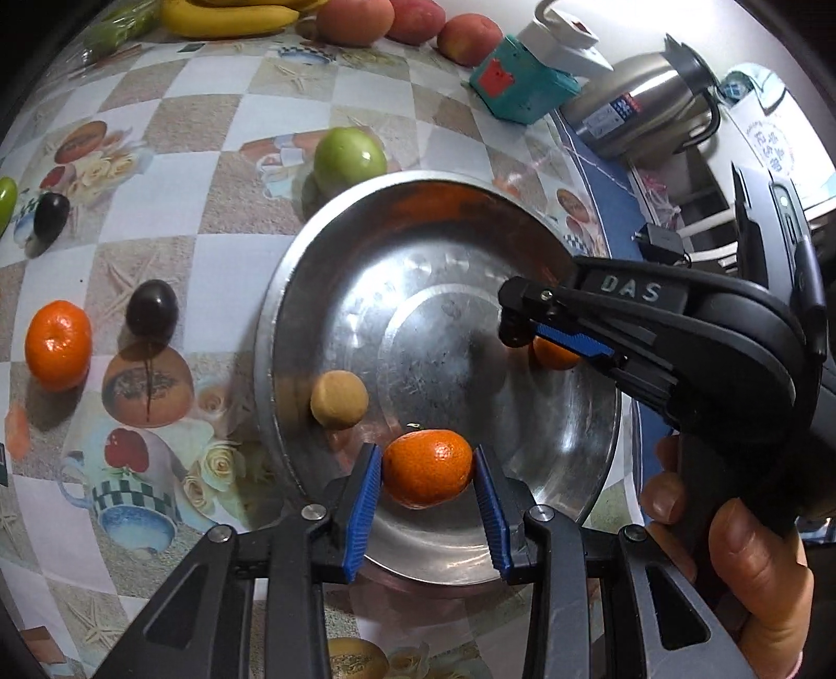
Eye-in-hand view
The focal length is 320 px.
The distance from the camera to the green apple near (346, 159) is one hundred thirty-three millimetres.
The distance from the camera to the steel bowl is one hundred seventy millimetres.
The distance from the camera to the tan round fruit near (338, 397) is one hundred thirty millimetres.
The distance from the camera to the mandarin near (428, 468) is one hundred eleven millimetres.
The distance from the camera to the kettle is three hundred four millimetres.
